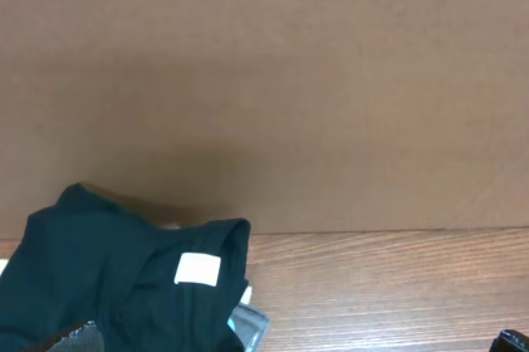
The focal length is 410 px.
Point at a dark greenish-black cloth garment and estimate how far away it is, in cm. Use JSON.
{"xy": [93, 262], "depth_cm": 35.6}
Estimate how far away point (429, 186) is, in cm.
49.3
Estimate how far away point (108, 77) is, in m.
0.306
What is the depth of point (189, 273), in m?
0.348
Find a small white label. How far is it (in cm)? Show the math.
Position in the image: (200, 265)
Opposite edges: (178, 267), (219, 270)
Apparent span = sqrt((219 - 178)^2 + (270 - 267)^2) = 41 px
Real span: about 3.6 cm
Depth = focal length * real span / apparent span = 410 * 3.6 / 41 = 36.0 cm
